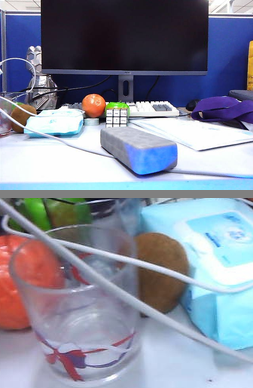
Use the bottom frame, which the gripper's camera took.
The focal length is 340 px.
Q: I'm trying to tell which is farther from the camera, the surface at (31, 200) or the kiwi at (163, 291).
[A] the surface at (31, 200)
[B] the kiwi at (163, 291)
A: [A]
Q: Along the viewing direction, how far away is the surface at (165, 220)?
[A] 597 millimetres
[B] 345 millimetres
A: [B]
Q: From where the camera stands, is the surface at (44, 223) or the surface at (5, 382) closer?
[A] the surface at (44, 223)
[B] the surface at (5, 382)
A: [B]
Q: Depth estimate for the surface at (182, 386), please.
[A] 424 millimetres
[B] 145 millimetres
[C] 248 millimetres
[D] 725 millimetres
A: [C]
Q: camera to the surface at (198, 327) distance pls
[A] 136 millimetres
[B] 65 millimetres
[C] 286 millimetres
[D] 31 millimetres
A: [C]
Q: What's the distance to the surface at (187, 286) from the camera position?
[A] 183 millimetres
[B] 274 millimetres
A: [B]
